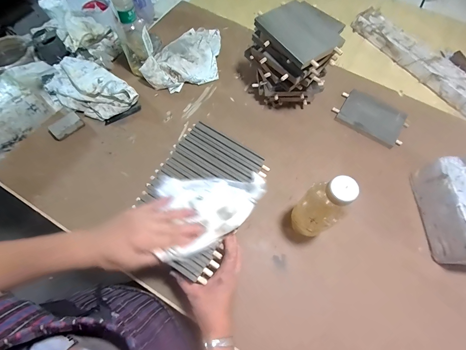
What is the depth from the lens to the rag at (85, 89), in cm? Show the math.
Edge pixels: (53, 66), (132, 105)
Actual size across the view ≈ 22.7 cm
Size in the image = √((132 − 53)² + (105 − 66)²) = 88 px
Focal length ≈ 240 px
Distance from the camera = focal length × actual size ÷ size in the image = 240 × 22.7 ÷ 88 = 61.9 cm
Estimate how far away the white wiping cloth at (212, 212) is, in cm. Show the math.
Edge pixels: (155, 192), (265, 192)
Actual size across the view ≈ 18.2 cm
Size in the image = 265 − 155 = 110 px
Distance from the camera = focal length × actual size ÷ size in the image = 240 × 18.2 ÷ 110 = 39.7 cm
